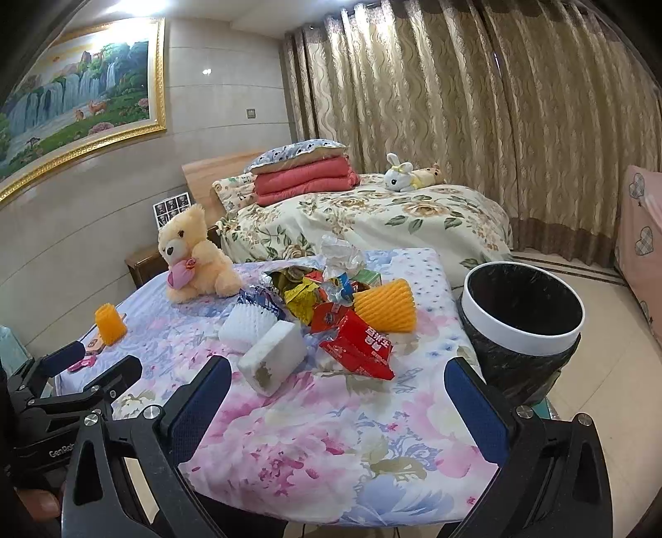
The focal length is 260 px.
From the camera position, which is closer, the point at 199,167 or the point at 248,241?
the point at 248,241

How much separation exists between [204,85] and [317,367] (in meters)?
2.106

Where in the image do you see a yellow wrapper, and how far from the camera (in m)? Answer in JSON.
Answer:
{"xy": [300, 300], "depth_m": 0.356}

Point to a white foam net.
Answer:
[248, 323]

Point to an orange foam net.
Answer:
[385, 306]

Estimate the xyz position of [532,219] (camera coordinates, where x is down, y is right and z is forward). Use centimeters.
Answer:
(-47.0, 142.7, 141.5)

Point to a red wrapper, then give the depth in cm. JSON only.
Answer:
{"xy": [358, 346], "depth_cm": 24.7}

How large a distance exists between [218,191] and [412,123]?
1463 mm

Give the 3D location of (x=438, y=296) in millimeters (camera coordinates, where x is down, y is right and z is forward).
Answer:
(19, 162, 383)

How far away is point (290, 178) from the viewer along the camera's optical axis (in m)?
1.305

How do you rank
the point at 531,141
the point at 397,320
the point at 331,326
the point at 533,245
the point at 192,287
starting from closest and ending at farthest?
the point at 397,320
the point at 331,326
the point at 192,287
the point at 531,141
the point at 533,245

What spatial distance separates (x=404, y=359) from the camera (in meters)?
0.279

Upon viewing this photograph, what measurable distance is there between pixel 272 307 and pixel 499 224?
114.1cm

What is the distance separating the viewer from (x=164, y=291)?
0.576 m

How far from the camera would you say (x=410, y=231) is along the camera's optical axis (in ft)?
2.713

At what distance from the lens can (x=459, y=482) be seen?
0.138 meters

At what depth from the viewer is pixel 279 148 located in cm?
128.6

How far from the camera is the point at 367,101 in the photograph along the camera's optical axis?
1.652m

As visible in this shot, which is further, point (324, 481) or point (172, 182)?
point (172, 182)

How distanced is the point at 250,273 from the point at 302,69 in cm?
224.2

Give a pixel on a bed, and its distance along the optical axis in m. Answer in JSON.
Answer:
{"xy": [372, 215], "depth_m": 0.924}

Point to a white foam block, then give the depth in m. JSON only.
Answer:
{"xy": [273, 358], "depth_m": 0.253}

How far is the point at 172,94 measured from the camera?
3.617 feet
